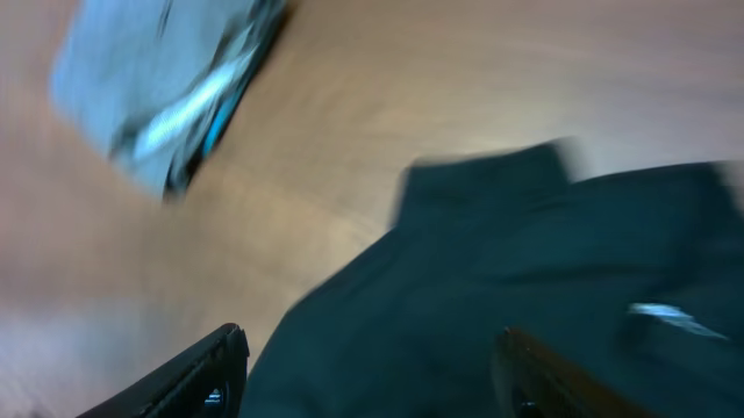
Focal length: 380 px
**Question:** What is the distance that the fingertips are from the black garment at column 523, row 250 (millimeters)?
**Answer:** 267 millimeters

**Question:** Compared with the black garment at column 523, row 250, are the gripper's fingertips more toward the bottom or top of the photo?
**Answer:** bottom

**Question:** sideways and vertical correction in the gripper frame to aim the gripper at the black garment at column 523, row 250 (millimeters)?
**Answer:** 133 millimeters to the right and 98 millimeters down

